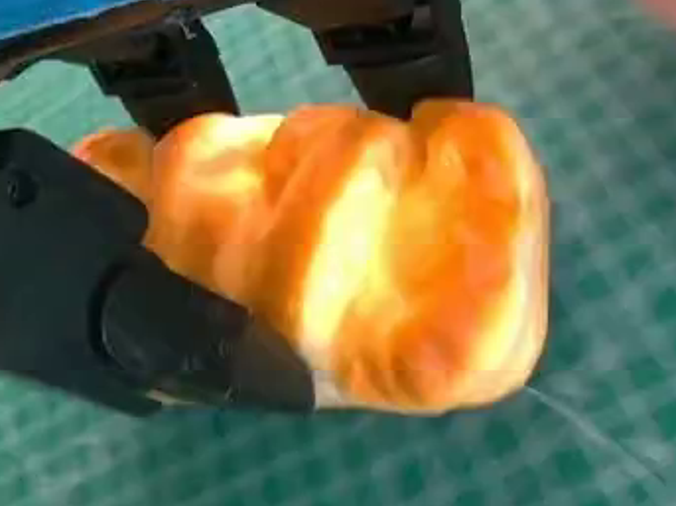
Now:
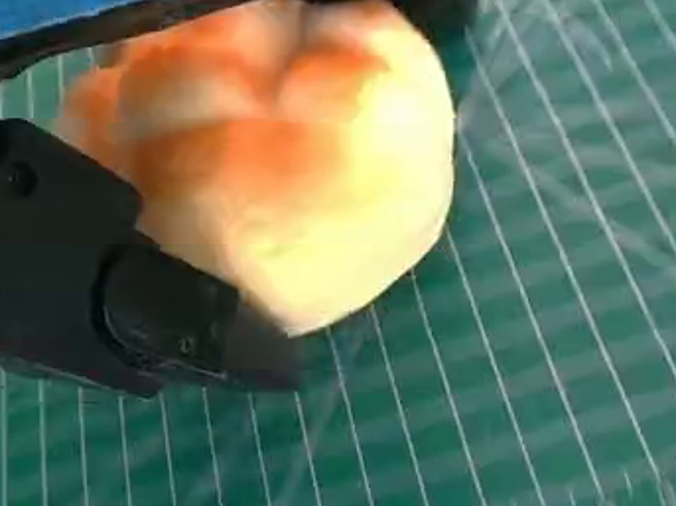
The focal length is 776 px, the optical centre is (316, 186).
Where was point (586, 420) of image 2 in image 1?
out of view
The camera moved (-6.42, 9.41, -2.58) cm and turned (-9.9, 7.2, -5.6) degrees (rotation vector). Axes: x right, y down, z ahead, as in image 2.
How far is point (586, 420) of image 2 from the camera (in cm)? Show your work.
Match in image 1: out of view, so can't triangulate
Depth by eye ≈ 13.0 cm
